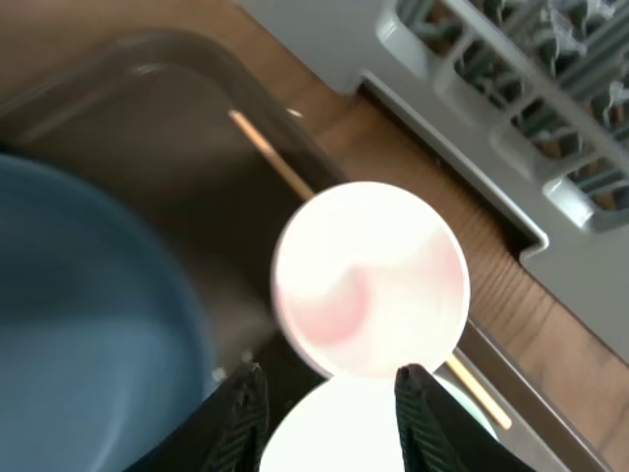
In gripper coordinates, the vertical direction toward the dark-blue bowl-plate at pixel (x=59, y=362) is down.
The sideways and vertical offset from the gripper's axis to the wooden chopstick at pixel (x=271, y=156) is 0.03 m to the left and 0.01 m up.
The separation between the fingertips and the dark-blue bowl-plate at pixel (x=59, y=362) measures 0.16 m.
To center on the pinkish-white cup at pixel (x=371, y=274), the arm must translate right.
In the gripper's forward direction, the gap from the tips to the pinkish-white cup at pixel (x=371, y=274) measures 0.07 m.
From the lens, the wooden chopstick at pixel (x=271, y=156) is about 0.24 m away.
